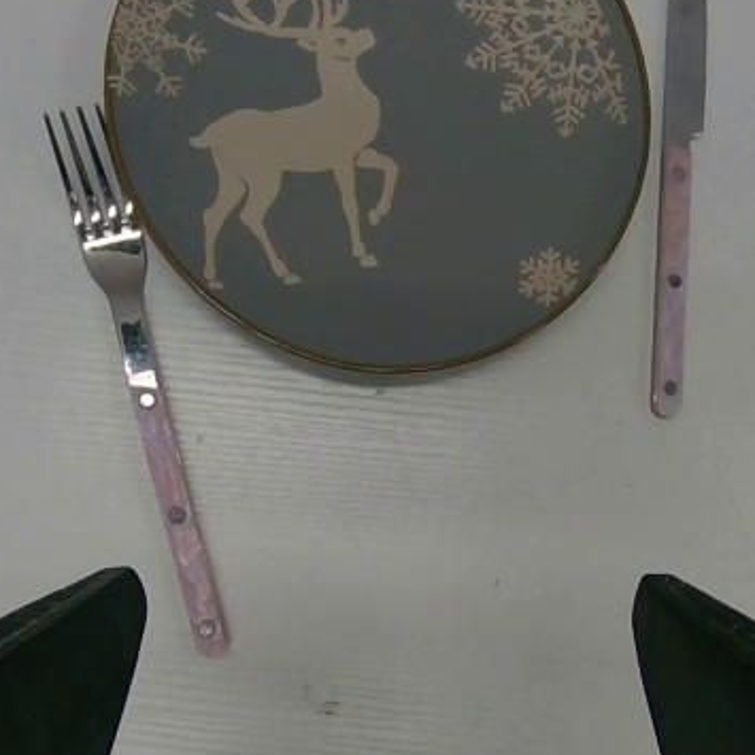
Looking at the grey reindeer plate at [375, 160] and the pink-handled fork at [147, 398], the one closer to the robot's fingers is the pink-handled fork.
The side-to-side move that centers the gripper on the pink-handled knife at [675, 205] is 11.4 cm to the right.
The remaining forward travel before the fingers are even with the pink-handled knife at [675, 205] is 24.0 cm.
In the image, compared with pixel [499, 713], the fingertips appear higher.
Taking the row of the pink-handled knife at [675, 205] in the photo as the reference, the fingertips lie below it.
